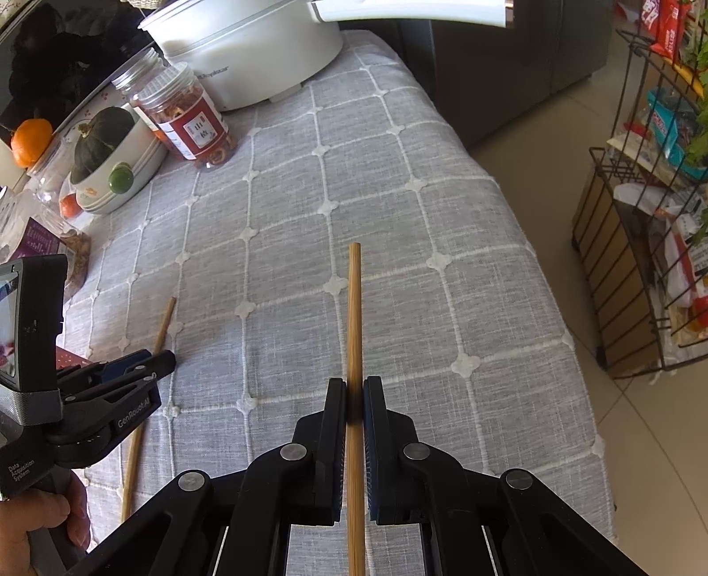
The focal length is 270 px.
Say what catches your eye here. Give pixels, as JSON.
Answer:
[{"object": "darker chopstick", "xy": [355, 310]}]

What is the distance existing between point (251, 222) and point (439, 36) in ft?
1.256

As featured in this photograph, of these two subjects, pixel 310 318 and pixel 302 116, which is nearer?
pixel 310 318

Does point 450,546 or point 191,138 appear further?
point 191,138

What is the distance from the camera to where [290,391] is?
0.660ft

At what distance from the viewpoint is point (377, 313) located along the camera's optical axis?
0.208m

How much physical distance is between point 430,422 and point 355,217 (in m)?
0.154

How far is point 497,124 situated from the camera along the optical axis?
576 millimetres

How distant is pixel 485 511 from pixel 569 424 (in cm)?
12.7

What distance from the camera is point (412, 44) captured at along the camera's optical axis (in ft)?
1.256

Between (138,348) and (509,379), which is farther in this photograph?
(138,348)

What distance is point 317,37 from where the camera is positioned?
11.39 inches

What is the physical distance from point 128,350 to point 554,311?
349mm

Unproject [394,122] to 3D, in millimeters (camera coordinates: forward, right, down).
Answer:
(273, 37, -164)

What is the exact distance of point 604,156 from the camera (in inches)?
12.45

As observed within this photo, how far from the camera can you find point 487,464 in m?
0.152

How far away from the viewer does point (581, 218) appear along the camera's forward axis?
1.399 feet

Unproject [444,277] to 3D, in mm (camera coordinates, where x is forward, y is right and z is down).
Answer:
(205, 58, -13)
